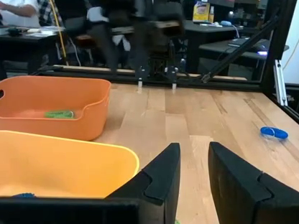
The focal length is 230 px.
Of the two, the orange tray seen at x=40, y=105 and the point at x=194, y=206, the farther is the orange tray seen at x=40, y=105.
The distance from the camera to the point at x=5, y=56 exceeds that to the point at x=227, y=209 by 80 inches.
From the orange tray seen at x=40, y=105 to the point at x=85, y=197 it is 12 inches.
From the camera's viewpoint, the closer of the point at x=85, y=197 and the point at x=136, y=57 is the point at x=85, y=197.
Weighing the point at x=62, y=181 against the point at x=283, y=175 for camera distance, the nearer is the point at x=62, y=181.
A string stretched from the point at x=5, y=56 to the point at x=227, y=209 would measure 97 inches.
